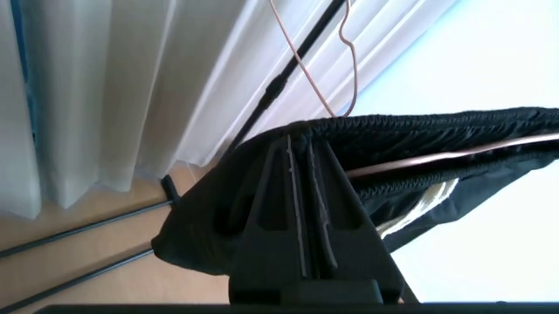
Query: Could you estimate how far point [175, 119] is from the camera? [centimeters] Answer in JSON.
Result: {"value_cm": 91}
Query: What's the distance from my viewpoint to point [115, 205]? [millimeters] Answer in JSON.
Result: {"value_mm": 1096}
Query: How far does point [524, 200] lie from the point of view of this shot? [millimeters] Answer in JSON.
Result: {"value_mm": 1092}
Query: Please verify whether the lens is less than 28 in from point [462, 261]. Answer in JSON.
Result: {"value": false}
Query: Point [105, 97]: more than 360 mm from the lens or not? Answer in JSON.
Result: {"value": true}
